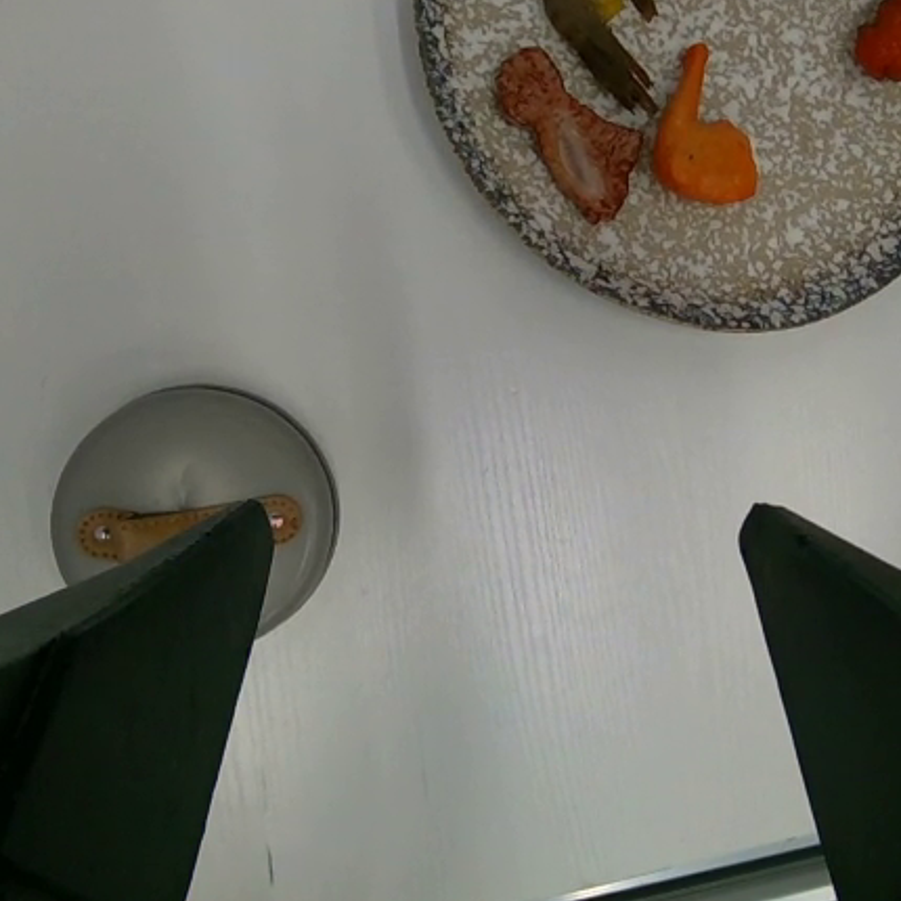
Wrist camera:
Left/right direction to push the speckled plate @ 866,162 to the food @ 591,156: left.
If the disc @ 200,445 were picked up and set down at the food, it would have traveled across the image to the right.
The speckled plate @ 866,162 is the target; the vertical direction the disc needs to travel in the image is up.
the on-screen vertical direction for getting the disc to the food is up
